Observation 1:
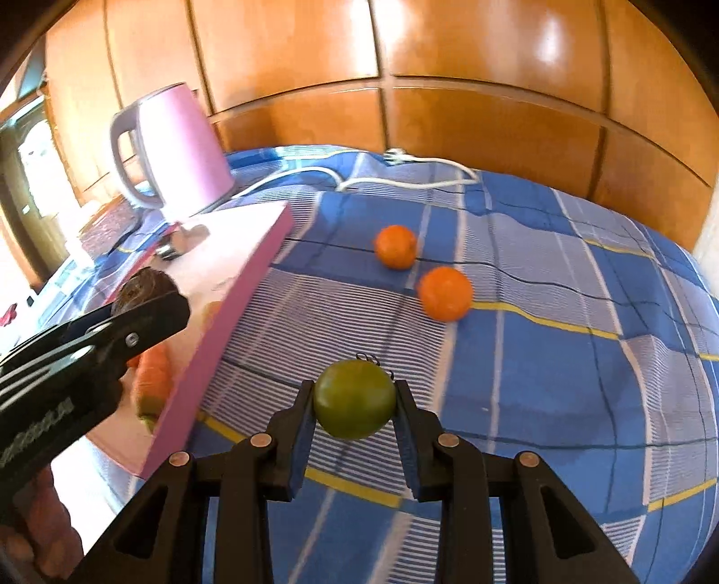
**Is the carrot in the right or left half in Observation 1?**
Left.

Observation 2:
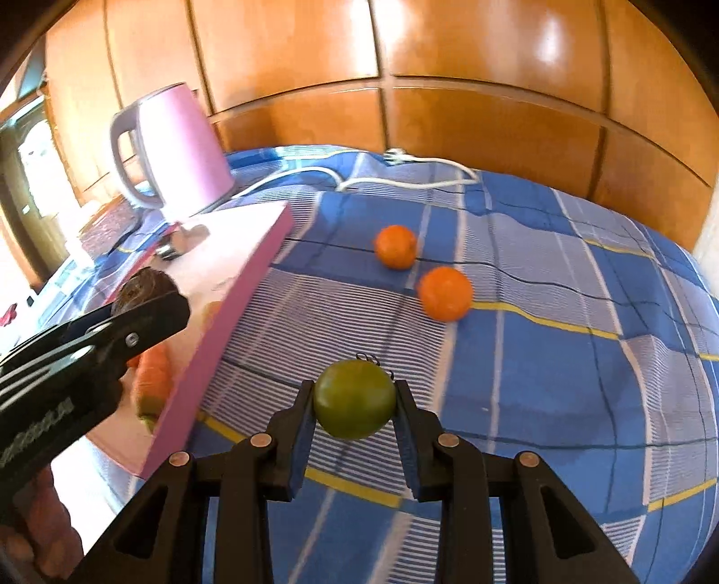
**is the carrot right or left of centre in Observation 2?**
Left.

